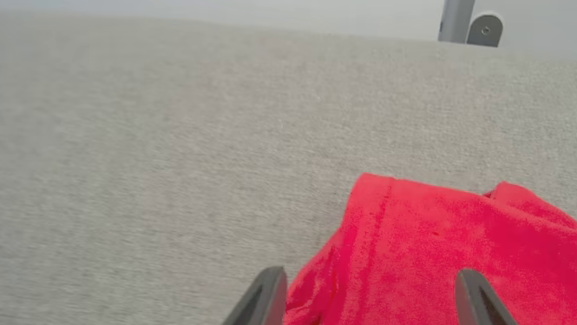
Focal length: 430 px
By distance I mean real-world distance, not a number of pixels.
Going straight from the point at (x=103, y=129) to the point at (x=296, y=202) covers 14 cm.
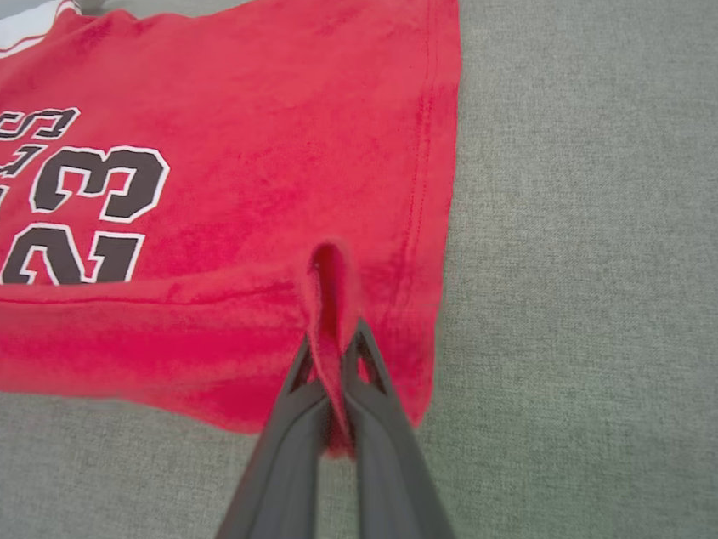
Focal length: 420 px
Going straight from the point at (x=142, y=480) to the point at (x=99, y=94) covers 23 cm.
